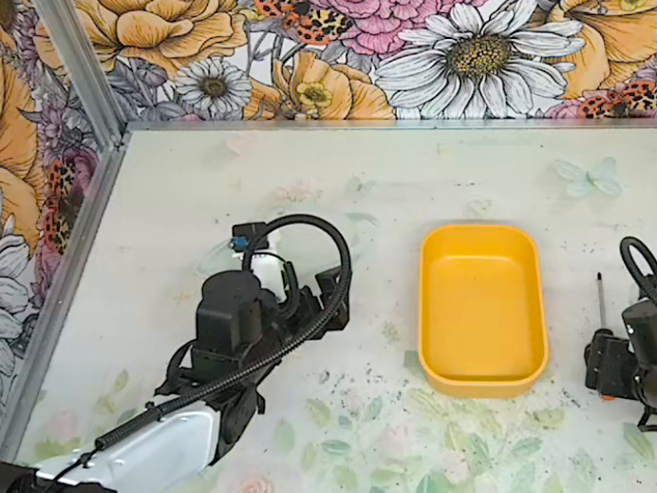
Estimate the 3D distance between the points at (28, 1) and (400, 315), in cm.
69.1
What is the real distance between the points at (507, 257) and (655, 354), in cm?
34.2
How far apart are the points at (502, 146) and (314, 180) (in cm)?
32.1
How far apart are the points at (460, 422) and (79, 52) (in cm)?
80.6
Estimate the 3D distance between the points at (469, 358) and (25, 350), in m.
0.629
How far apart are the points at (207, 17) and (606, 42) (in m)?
0.627
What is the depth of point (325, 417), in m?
0.913
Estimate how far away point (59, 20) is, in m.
1.075
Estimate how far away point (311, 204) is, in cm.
114.0
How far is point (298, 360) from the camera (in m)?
0.956
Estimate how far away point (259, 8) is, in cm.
110.1
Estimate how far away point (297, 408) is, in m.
0.916
